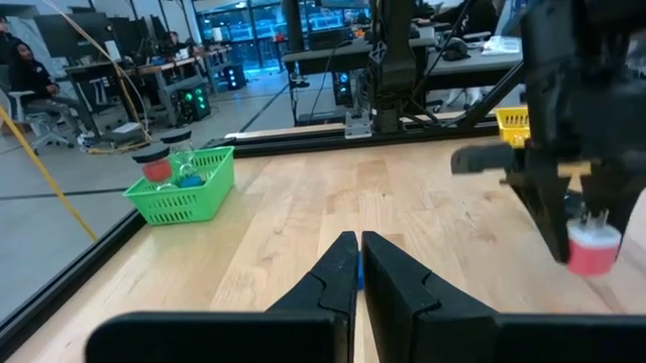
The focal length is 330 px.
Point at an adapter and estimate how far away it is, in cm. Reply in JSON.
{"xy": [593, 250], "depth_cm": 23.9}
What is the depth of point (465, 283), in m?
0.286
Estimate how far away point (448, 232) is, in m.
0.355
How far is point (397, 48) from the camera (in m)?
0.528
